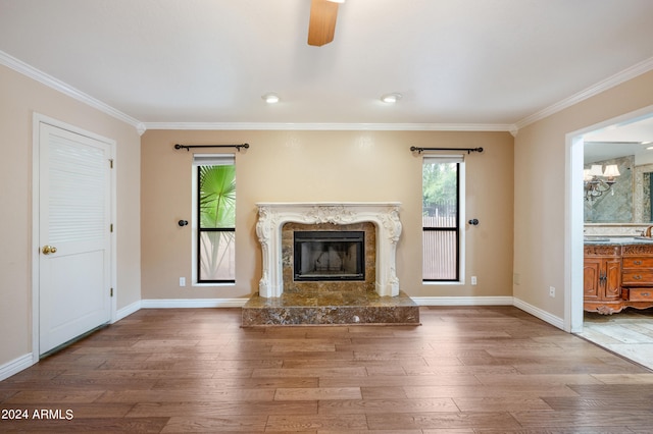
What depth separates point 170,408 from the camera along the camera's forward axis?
193 cm

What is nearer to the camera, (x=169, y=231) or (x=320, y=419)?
(x=320, y=419)

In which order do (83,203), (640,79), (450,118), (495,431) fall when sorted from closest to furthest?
1. (495,431)
2. (640,79)
3. (83,203)
4. (450,118)

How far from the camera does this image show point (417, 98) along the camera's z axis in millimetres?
3078

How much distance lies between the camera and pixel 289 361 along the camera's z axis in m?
2.54

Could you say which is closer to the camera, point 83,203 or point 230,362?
point 230,362

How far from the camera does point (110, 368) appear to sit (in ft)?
8.01

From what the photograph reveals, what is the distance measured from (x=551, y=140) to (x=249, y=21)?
11.4 feet

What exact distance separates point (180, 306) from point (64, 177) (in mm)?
2051

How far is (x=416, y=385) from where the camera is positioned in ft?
7.11

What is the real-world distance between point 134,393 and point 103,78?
104 inches

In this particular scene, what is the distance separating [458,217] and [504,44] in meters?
2.52

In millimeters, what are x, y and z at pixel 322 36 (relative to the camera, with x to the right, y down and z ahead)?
(-19, -988, 1596)

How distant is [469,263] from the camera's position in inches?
161

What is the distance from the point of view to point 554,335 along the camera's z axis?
3.07 meters

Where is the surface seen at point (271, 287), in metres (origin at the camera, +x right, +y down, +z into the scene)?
(-0.71, 0.92, 3.80)

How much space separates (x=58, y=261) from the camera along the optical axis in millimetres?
2740

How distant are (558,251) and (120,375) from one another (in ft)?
14.6

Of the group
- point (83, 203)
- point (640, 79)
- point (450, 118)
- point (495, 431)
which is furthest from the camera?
point (450, 118)

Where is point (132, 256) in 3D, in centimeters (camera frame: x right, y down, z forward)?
(-252, 51, 380)

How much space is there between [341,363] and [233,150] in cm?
297

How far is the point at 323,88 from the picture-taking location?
2.83 m
